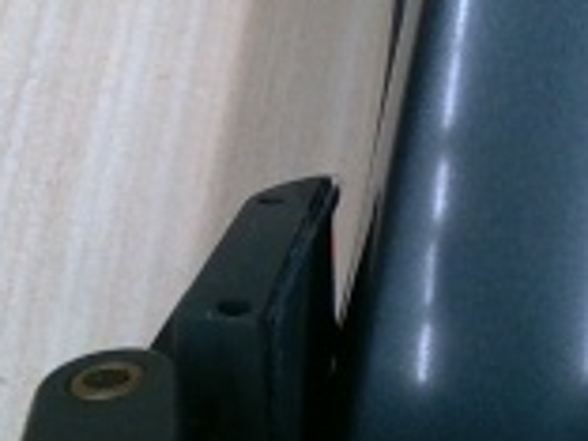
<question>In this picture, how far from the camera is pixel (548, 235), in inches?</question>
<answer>2.8 inches.</answer>
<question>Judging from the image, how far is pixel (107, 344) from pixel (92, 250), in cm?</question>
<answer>1.7 centimeters.</answer>
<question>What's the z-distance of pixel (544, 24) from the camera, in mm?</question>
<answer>71 millimeters.</answer>
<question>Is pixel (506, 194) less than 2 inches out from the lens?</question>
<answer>No.</answer>
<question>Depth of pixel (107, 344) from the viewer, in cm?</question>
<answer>14.6 centimeters.</answer>
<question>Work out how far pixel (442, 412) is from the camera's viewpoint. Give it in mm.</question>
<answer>73 millimeters.</answer>
